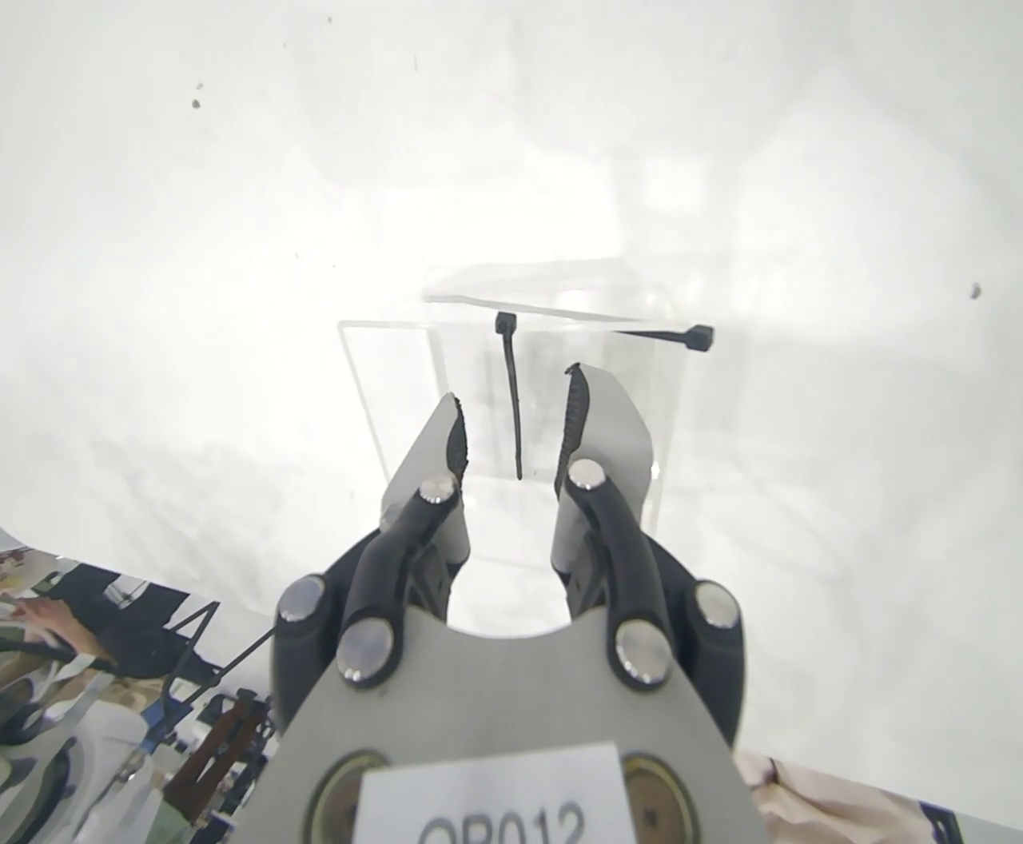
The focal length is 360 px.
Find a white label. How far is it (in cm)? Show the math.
Pixel: (566, 795)
Edge pixels: (360, 793), (625, 793)
Apparent size = 625 - 360 = 265 px
Actual size ≈ 3.3 cm
Distance from the camera = focal length · actual size / apparent size = 360 · 3.3 / 265 = 4.5 cm
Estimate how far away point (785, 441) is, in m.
0.127
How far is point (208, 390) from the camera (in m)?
0.194
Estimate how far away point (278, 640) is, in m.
0.062
